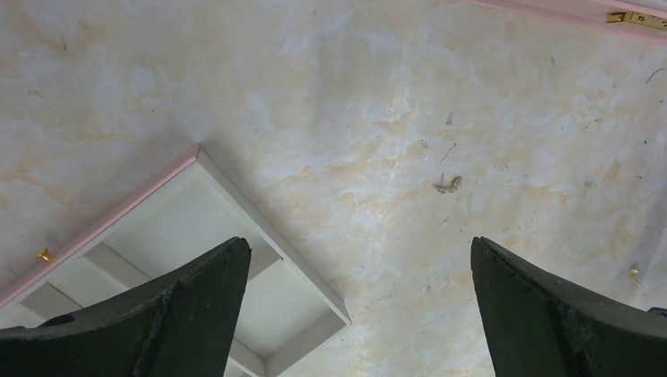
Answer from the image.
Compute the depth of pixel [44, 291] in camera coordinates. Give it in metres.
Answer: Close to 0.249 metres.
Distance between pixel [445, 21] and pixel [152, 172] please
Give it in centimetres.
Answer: 21.3 centimetres
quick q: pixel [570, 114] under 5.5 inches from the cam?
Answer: no
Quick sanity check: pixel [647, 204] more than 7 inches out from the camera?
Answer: yes
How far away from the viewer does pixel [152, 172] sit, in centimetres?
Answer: 25.1 centimetres.
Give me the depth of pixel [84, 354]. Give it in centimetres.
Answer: The depth is 6.3 centimetres.
